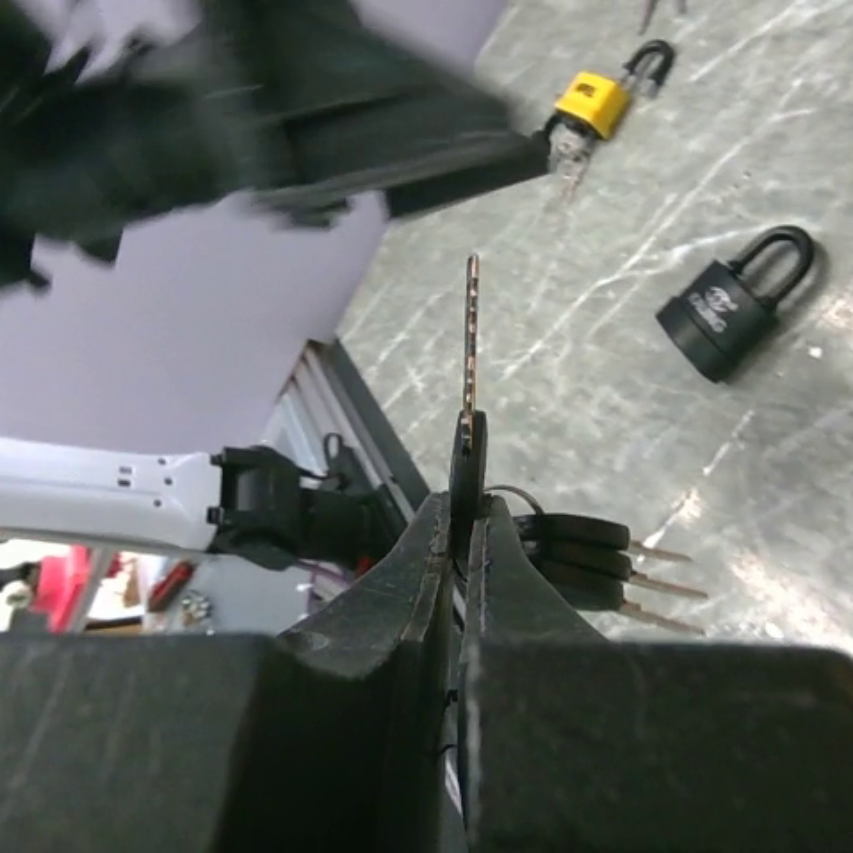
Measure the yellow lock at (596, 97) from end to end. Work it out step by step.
True span ~ 3.8 cm
Endpoints: (580, 125), (607, 79)
Span in pixels = sqrt((607 - 580)**2 + (125 - 79)**2) = 53 px
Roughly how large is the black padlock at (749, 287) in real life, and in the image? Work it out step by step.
True span ~ 9.0 cm
Endpoints: (685, 352), (804, 232)
Span in pixels = sqrt((804 - 685)**2 + (352 - 232)**2) = 169 px
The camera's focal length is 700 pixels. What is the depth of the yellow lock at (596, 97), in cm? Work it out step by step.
Depth = focal length * true span / span in pixels = 700 * 3.8 / 53 = 50.2 cm
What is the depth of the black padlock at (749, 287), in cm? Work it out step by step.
Depth = focal length * true span / span in pixels = 700 * 9.0 / 169 = 37.3 cm
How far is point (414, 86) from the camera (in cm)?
21.2
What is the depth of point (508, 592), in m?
0.09
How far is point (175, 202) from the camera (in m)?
0.27
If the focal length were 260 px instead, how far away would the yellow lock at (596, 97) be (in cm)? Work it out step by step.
Depth = focal length * true span / span in pixels = 260 * 3.8 / 53 = 18.6 cm
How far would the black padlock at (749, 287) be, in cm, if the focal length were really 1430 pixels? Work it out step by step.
Depth = focal length * true span / span in pixels = 1430 * 9.0 / 169 = 76.2 cm
